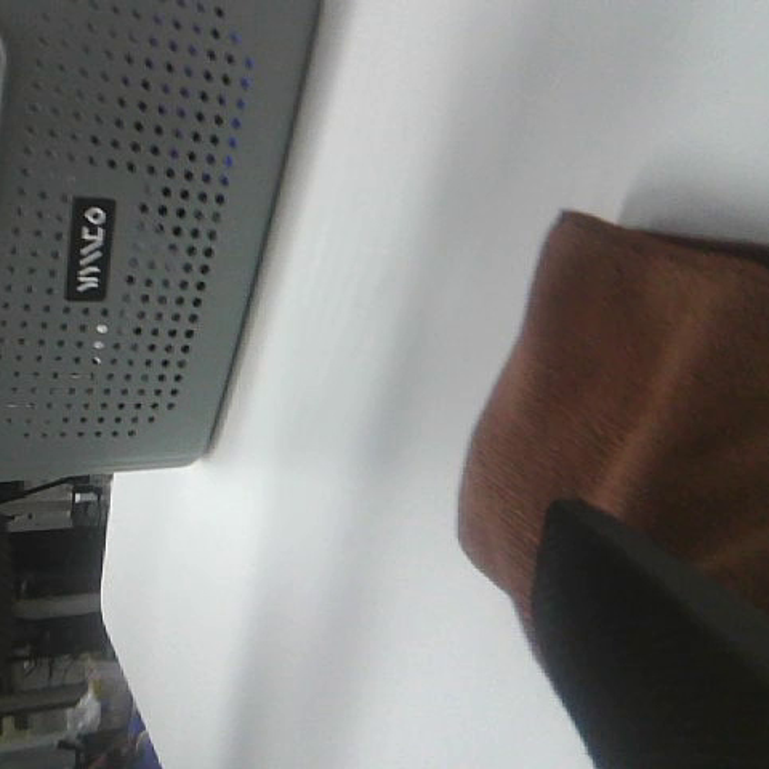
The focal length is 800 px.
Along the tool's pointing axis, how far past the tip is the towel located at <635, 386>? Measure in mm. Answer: about 63 mm
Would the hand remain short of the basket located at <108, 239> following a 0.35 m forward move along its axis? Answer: no
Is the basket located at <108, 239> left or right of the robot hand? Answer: left
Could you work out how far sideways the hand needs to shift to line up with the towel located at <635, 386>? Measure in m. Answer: 0.083 m right
